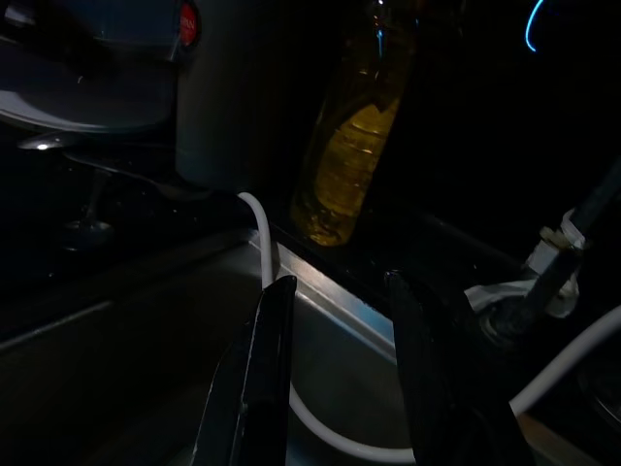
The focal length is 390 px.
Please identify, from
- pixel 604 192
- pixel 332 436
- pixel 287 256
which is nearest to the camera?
pixel 604 192

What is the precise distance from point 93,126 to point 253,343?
1.570 feet

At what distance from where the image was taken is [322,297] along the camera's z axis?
1.245ft

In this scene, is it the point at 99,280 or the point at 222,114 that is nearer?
the point at 99,280

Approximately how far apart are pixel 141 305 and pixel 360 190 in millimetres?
227

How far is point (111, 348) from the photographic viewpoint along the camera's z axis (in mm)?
327

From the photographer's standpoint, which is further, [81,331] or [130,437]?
[130,437]

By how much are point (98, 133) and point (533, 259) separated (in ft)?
1.570

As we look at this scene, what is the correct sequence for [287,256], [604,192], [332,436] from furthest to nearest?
[287,256], [332,436], [604,192]

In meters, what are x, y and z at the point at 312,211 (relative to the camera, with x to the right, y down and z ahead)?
(0.000, -0.015, 0.423)

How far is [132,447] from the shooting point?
0.386m

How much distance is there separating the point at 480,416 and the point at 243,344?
44 mm

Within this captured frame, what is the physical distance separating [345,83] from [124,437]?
408 mm

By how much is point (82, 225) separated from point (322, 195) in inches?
8.84

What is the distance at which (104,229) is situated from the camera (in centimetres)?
33.4

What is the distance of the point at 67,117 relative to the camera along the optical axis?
0.460 metres

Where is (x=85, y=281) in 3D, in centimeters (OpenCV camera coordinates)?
(-17.4, 4.3, 29.7)

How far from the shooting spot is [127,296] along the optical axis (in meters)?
0.325

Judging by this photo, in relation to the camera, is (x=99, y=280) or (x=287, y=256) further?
(x=287, y=256)

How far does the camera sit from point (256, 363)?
0.073 meters

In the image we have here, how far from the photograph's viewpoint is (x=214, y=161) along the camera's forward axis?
1.375 ft

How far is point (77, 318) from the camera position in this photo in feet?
0.954

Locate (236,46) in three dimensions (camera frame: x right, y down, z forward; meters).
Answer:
(-0.071, -0.165, 0.362)
